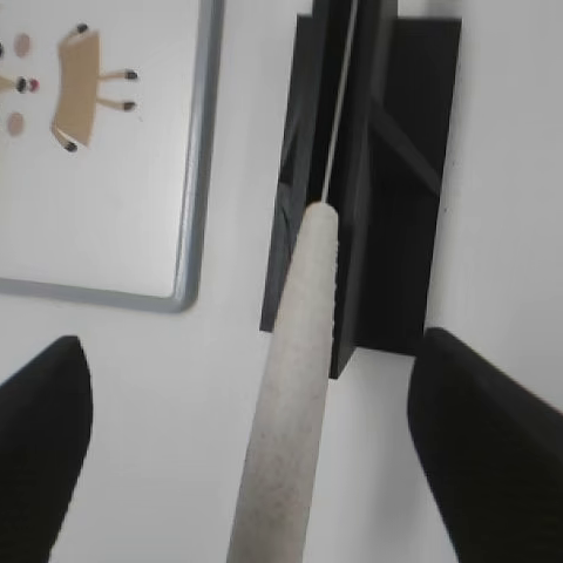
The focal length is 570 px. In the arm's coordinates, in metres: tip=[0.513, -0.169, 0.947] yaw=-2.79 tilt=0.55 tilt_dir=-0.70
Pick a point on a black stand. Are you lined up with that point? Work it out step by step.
Black stand: at (389, 190)
Spot straight below the gripper: (280, 363)
Error right in the picture: about 0.023 m
Error up in the picture: about 0.062 m
Picture right, in the arm's axes = (cos(yaw), sin(yaw)) = (cos(-2.79), sin(-2.79)) = (-0.939, -0.344)
Picture up, in the arm's axes = (-sin(yaw), cos(yaw)) = (0.344, -0.939)
Move = error right * picture right + error up * picture up = 0.023 * (-0.939, -0.344) + 0.062 * (0.344, -0.939) = (0.000, -0.066) m
New position = tip + move = (0.513, -0.169) + (0.000, -0.066) = (0.513, -0.235) m
Length of the move = sqrt(0.000^2 + (-0.066)^2) = 0.066 m
Lined up (within 0.02 m)? 0.066 >= 0.02, so no
